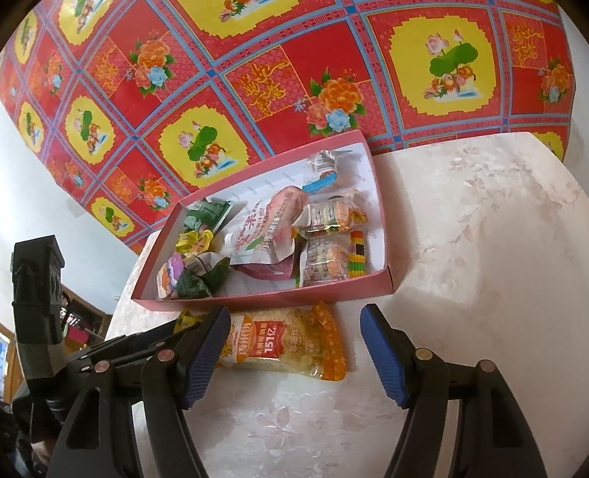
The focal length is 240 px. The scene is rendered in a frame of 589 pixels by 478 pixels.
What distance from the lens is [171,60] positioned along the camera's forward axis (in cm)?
17.2

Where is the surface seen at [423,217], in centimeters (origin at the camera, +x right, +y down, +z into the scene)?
(10.1, -1.8, 16.5)

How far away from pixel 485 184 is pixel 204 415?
0.297 metres

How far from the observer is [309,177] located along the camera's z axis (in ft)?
0.768

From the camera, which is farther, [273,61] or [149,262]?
[149,262]

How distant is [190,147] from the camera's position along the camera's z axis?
0.264 meters

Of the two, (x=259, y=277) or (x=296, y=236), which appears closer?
(x=296, y=236)

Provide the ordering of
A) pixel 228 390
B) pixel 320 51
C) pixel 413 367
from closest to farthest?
pixel 413 367 < pixel 228 390 < pixel 320 51

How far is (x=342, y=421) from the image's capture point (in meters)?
0.104

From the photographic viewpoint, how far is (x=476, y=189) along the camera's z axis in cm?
15.0

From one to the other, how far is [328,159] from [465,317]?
17.4 centimetres

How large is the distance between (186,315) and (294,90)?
0.237 metres

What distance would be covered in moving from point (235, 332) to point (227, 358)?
0.019m

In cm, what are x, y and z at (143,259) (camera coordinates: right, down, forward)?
(-26.6, 3.4, 35.4)

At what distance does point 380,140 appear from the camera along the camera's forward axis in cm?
23.2

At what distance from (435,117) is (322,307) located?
8.79 inches

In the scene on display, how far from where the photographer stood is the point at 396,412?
0.309 ft

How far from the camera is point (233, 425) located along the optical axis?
125 mm

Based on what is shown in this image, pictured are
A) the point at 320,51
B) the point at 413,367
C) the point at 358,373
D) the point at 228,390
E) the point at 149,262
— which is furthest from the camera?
the point at 149,262

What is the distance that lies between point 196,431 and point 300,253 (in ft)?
0.557

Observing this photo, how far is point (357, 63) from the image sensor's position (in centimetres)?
17.0

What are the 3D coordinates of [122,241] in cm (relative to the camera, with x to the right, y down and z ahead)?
(-40.6, 0.3, 45.0)

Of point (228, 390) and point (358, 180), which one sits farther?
point (358, 180)
